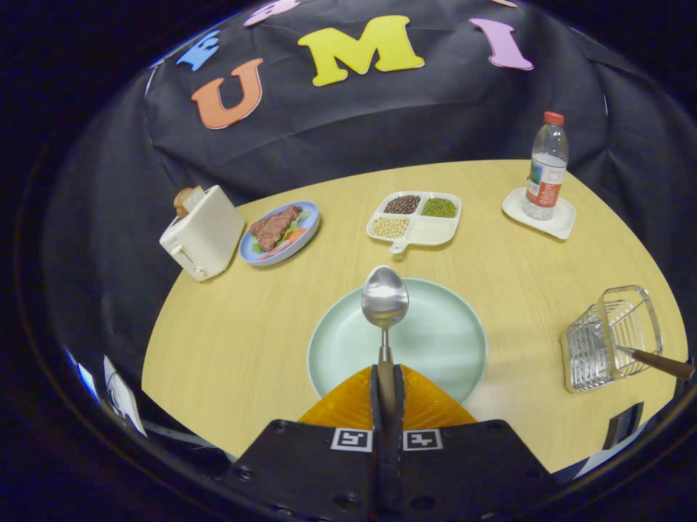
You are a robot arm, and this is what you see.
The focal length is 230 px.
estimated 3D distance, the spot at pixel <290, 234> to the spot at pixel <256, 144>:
500 millimetres
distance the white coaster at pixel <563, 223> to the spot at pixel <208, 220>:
706 millimetres
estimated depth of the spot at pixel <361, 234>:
424 millimetres
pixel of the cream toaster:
<202, 233>
